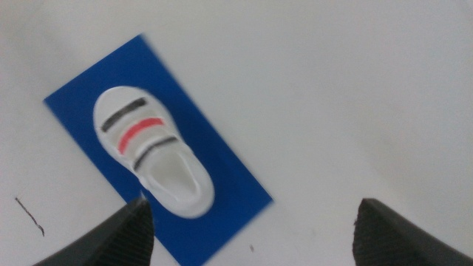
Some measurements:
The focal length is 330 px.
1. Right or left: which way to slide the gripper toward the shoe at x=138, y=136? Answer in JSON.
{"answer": "left"}
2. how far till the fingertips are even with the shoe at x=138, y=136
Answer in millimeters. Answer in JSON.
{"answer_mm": 142}
